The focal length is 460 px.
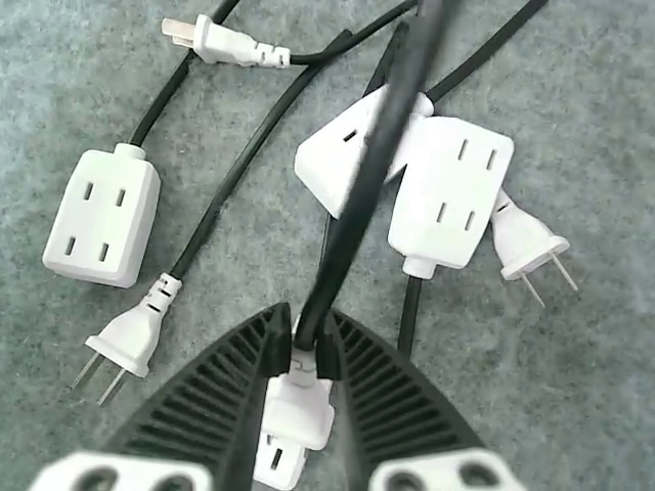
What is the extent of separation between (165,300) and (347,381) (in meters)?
0.109

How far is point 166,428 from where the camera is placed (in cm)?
8.5

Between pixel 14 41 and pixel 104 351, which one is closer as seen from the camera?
pixel 104 351

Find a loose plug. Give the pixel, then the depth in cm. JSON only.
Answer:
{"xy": [524, 244], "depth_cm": 16.6}

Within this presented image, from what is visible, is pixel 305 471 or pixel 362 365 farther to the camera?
pixel 305 471

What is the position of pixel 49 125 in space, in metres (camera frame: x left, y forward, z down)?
(0.129, 0.208, -0.054)

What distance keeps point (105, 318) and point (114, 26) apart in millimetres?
135

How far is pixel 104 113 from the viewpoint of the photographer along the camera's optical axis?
20.7cm

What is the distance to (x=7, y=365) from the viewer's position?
0.617 feet

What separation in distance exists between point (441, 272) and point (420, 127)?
0.057m

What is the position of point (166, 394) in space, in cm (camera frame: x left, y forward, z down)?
(3.4, 9.3, 3.0)

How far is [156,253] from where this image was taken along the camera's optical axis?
19.2cm

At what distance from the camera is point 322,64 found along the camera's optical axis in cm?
20.1

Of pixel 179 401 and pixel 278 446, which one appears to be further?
pixel 278 446

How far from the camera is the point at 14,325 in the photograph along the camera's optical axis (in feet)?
0.627

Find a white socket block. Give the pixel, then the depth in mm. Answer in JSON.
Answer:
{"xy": [278, 465], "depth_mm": 154}

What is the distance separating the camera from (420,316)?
0.179 metres

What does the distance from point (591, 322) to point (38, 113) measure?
0.820 feet

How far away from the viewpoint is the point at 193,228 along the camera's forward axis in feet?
0.634

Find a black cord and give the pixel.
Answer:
(358,195)
